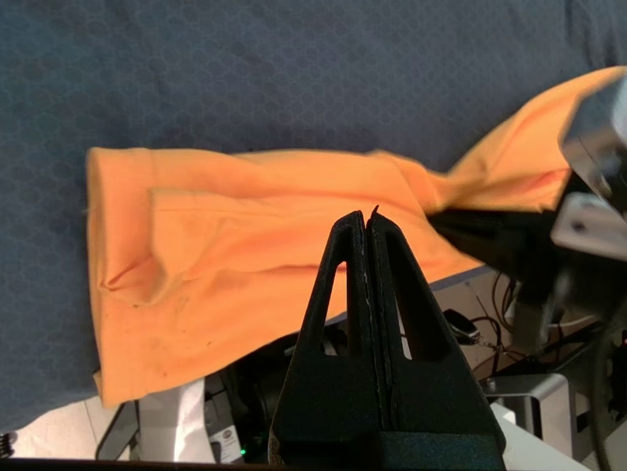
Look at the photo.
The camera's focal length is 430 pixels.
Can you see whether the surface at (203, 36) or the surface at (555, 112) is farther from the camera?
[A] the surface at (555, 112)
[B] the surface at (203, 36)
[A] the surface at (555, 112)

The surface at (298, 172) and the surface at (283, 171): distance (meters)?
0.008 meters

Which would the camera see as farther away: the surface at (191, 185) or the surface at (399, 149)?
[A] the surface at (191, 185)
[B] the surface at (399, 149)
[B] the surface at (399, 149)

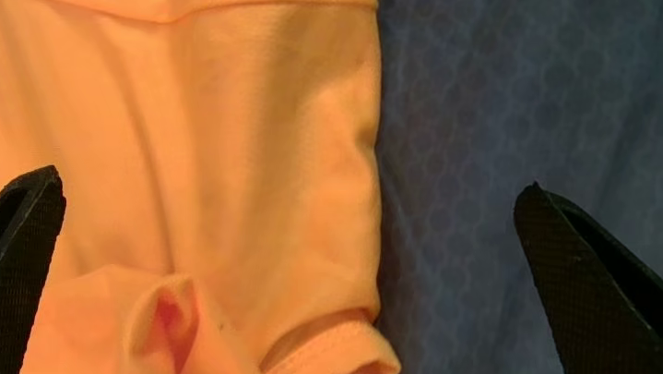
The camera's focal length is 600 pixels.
Can you see whether the surface at (496, 174) or the surface at (177, 293) is farther from the camera?
[A] the surface at (177, 293)
[B] the surface at (496, 174)
[B] the surface at (496, 174)

The surface at (469, 116) and the surface at (596, 356): distance?
[A] 0.091 meters
[B] 0.058 meters
[C] 0.037 meters
[A] 0.091 meters

Which would the camera see as farther away: the surface at (596, 356) or the surface at (604, 41)?
[A] the surface at (604, 41)
[B] the surface at (596, 356)
[A] the surface at (604, 41)

